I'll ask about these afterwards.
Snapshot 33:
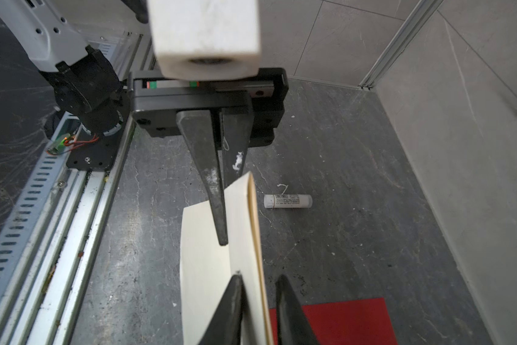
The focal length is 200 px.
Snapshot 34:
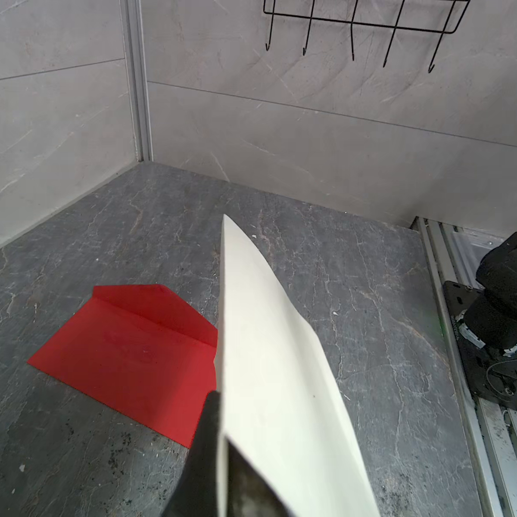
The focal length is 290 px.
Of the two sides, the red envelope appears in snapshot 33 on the right.
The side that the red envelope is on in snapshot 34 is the left.
